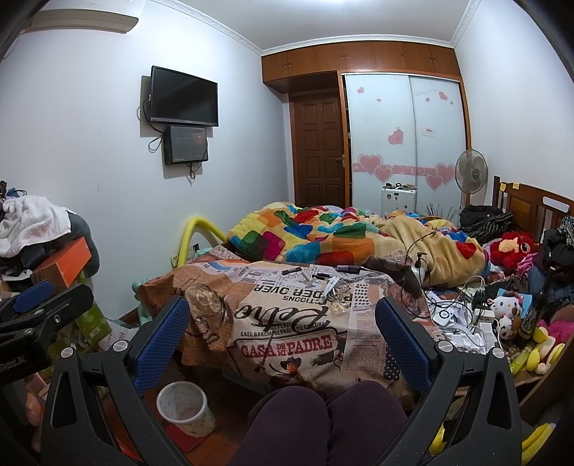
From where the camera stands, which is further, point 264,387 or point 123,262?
point 123,262

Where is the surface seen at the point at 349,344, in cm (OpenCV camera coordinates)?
(17.1, 26.6, 48.3)

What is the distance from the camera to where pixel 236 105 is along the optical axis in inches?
78.32

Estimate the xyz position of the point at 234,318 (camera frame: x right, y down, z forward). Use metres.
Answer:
(-0.131, 0.237, 0.606)

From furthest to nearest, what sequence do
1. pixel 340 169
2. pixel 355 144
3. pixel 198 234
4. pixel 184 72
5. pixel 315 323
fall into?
pixel 340 169 > pixel 355 144 > pixel 198 234 > pixel 184 72 > pixel 315 323

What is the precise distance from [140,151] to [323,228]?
1.241 metres

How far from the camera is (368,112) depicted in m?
2.040

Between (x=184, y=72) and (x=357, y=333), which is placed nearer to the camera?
(x=357, y=333)

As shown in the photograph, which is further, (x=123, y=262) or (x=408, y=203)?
(x=408, y=203)

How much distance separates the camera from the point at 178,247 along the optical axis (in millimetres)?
1553

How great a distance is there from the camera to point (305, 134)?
9.893ft

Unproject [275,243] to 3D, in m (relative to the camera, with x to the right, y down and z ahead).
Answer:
(-0.021, 0.032, 1.119)

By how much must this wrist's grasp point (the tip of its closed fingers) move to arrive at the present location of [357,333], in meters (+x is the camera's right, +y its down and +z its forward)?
(0.193, 0.203, 0.362)

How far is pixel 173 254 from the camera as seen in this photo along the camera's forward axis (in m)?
1.517

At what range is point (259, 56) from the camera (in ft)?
7.219

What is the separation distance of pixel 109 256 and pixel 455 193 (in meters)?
3.175

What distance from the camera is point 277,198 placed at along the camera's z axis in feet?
9.991

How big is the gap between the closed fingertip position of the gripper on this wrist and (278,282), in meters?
0.644

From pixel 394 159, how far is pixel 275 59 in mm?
1964

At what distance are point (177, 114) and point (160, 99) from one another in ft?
0.596

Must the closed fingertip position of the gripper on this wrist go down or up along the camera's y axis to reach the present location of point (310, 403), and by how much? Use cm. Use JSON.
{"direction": "down", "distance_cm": 24.8}

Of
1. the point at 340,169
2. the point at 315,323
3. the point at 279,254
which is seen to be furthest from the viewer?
the point at 340,169

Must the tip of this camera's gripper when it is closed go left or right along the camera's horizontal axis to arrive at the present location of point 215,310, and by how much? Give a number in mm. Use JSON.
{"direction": "left", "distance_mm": 199}

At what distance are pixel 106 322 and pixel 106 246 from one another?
1.867 ft

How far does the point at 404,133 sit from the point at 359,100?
0.621m

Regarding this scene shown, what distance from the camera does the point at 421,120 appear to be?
1.821 metres
